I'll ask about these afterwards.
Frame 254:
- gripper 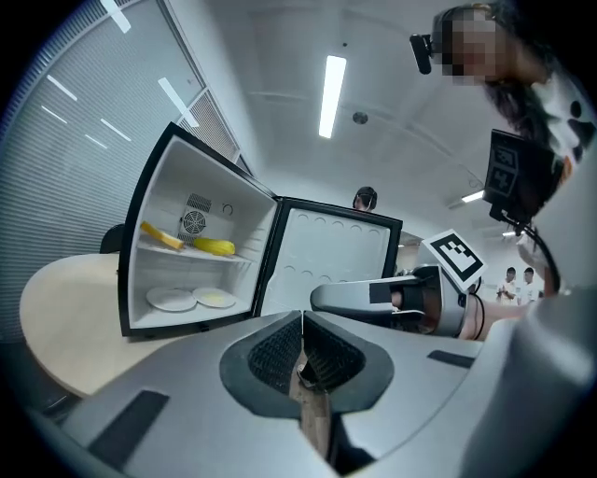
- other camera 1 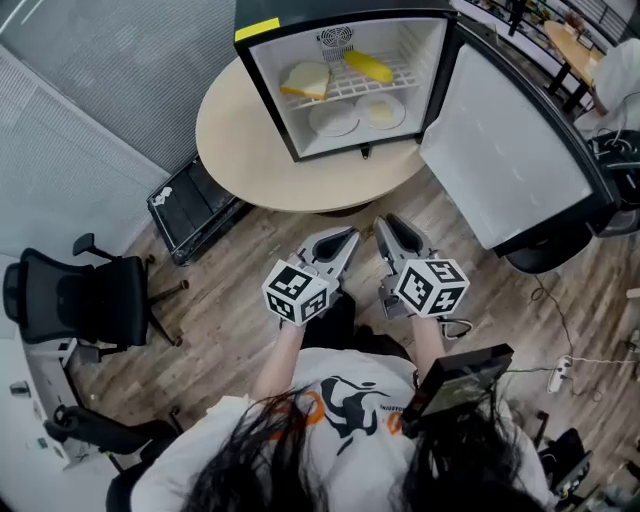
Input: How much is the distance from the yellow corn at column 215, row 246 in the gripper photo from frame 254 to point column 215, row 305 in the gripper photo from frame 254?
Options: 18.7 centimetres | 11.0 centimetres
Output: 18.7 centimetres
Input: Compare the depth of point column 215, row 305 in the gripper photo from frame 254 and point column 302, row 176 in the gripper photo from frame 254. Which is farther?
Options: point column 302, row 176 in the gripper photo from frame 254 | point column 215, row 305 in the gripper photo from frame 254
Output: point column 302, row 176 in the gripper photo from frame 254
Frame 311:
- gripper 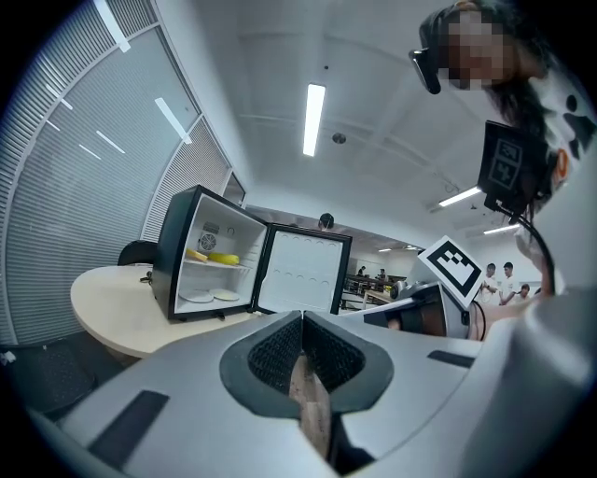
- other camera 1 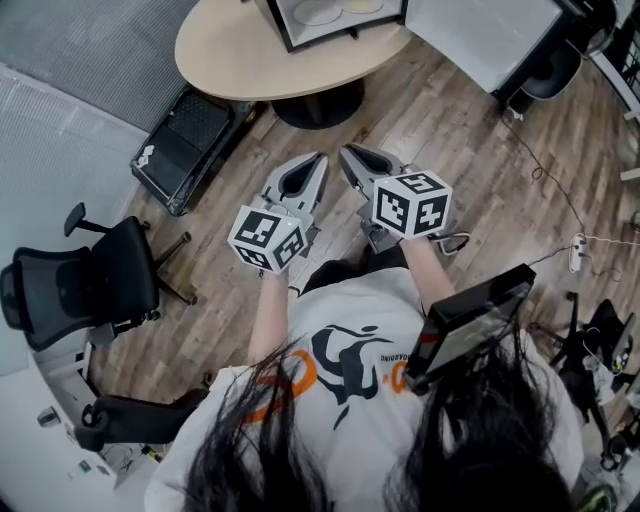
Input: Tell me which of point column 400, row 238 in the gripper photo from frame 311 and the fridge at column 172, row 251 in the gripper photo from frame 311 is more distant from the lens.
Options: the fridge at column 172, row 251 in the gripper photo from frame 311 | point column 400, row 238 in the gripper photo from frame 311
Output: point column 400, row 238 in the gripper photo from frame 311
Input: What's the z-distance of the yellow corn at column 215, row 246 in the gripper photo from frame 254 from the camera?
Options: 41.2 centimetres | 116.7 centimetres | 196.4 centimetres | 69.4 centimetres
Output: 41.2 centimetres
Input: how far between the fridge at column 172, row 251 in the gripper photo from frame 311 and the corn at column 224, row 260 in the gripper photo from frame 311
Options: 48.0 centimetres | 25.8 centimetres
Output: 25.8 centimetres
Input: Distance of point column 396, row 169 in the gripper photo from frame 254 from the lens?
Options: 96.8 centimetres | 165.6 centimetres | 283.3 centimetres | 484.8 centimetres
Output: 283.3 centimetres
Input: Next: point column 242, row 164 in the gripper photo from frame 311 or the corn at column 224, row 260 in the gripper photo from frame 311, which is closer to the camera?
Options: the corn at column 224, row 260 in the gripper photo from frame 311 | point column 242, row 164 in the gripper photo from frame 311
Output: the corn at column 224, row 260 in the gripper photo from frame 311
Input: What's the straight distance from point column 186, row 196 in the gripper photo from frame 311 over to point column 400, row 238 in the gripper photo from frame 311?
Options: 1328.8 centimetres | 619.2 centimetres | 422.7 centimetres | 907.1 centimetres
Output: 422.7 centimetres
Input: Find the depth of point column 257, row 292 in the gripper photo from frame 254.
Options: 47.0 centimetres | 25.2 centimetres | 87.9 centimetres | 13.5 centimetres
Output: 47.0 centimetres
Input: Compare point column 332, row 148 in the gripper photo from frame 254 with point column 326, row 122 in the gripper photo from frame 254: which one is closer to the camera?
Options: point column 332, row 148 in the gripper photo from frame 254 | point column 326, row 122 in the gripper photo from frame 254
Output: point column 326, row 122 in the gripper photo from frame 254
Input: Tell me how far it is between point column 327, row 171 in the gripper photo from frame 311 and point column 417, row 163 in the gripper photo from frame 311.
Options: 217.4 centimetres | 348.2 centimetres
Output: 217.4 centimetres
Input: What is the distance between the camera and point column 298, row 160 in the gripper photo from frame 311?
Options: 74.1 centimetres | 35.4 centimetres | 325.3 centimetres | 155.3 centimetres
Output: 325.3 centimetres
